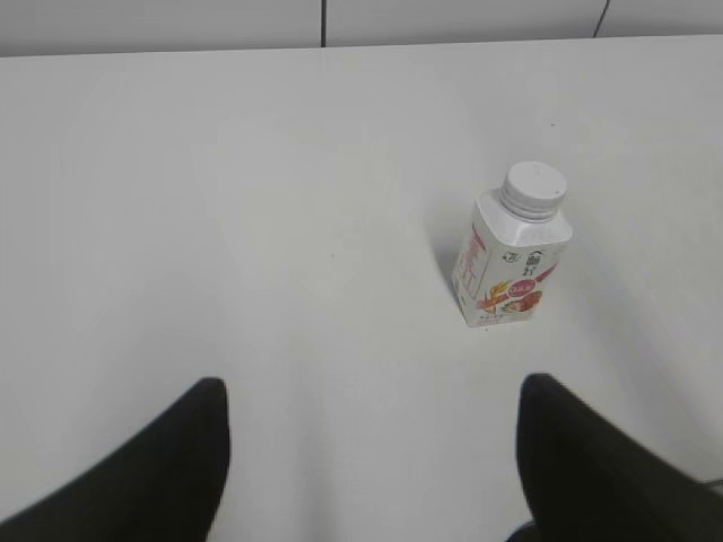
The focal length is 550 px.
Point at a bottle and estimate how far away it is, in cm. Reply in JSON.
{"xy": [511, 264], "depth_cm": 31.3}
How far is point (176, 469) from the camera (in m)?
0.088
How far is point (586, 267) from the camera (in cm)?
39.6
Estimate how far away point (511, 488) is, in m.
0.289
